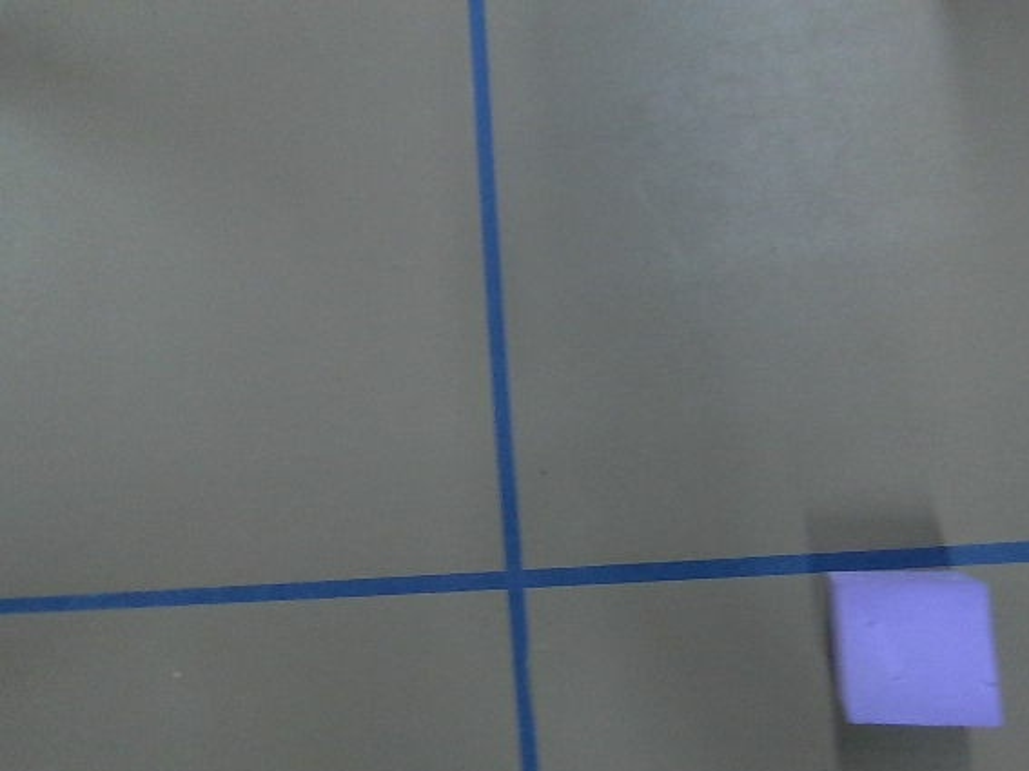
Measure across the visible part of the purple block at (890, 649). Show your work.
Actual span: about 6.1 cm
Edge pixels: (835, 649), (993, 649)
Apparent span = 993 - 835 = 158 px
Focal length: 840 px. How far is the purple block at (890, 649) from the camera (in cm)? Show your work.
Depth = focal length * actual span / apparent span = 840 * 6.1 / 158 = 32.4 cm
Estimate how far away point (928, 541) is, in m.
0.41
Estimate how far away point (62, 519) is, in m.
0.51
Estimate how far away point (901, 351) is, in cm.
42.3
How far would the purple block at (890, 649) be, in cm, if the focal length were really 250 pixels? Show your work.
Depth = focal length * actual span / apparent span = 250 * 6.1 / 158 = 9.7 cm
